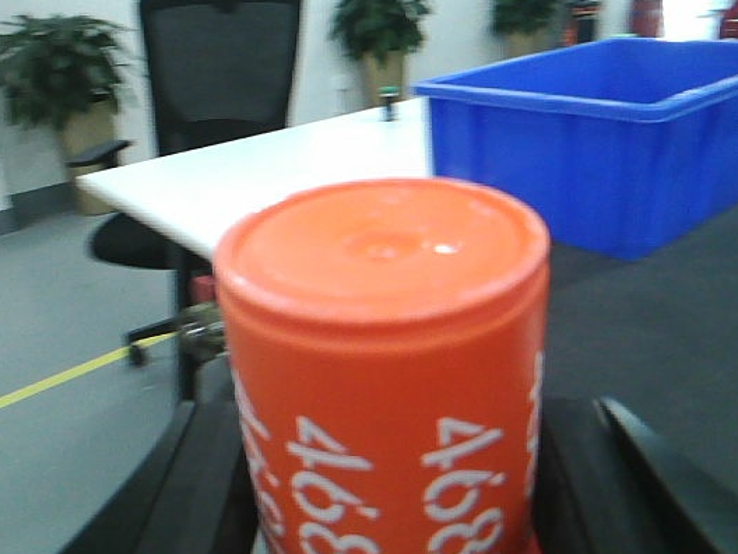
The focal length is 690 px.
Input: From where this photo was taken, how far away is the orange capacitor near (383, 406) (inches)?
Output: 3.1 in
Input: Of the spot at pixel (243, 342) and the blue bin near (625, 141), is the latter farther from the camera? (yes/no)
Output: yes
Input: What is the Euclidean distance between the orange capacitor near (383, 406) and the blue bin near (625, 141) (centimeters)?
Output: 70.7 cm
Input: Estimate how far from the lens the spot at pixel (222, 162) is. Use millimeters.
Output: 1455 mm
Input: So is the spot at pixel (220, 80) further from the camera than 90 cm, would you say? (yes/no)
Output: yes
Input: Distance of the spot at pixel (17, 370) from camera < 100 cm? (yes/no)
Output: no
